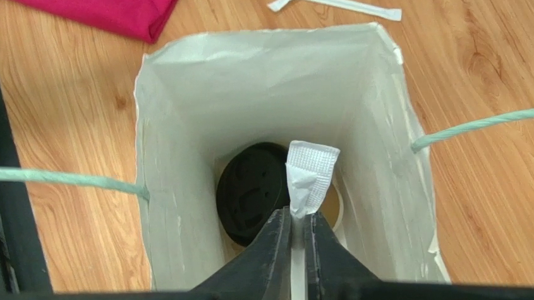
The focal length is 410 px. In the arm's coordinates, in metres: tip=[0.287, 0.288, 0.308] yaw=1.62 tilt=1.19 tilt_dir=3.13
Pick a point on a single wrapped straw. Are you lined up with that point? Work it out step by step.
Single wrapped straw: pixel (311, 176)
Going straight down, the gripper lands at: (255, 274)
Offset right in the picture ~ 0.007 m
Offset up in the picture ~ 0.018 m
Picture right, in the arm's axes = (cos(yaw), sin(yaw)) = (cos(1.62), sin(1.62)) = (-0.049, 0.999)
Picture up, in the arm's axes = (-sin(yaw), cos(yaw)) = (-0.999, -0.049)
Move = offset right * picture right + offset up * picture up = 0.007 * (-0.049, 0.999) + 0.018 * (-0.999, -0.049) = (-0.018, 0.006) m
Goal = tip + move = (0.287, 0.288) + (-0.018, 0.006) = (0.269, 0.294) m
Distance to move = sqrt((-0.018)**2 + 0.006**2) = 0.019 m
Lined up (within 0.02 m)? 0.019 < 0.02, so yes
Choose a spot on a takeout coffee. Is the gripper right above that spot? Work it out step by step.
Takeout coffee: pixel (251, 191)
Going straight down, the gripper lands at: (255, 274)
Offset right in the picture ~ -0.011 m
Offset up in the picture ~ 0.057 m
Picture right, in the arm's axes = (cos(yaw), sin(yaw)) = (cos(1.62), sin(1.62)) = (-0.049, 0.999)
Picture up, in the arm's axes = (-sin(yaw), cos(yaw)) = (-0.999, -0.049)
Move = offset right * picture right + offset up * picture up = -0.011 * (-0.049, 0.999) + 0.057 * (-0.999, -0.049) = (-0.056, -0.014) m
Goal = tip + move = (0.287, 0.288) + (-0.056, -0.014) = (0.231, 0.274) m
Distance to move = sqrt((-0.056)**2 + (-0.014)**2) = 0.058 m
Lined up (within 0.02 m)? 0.058 >= 0.02, so no
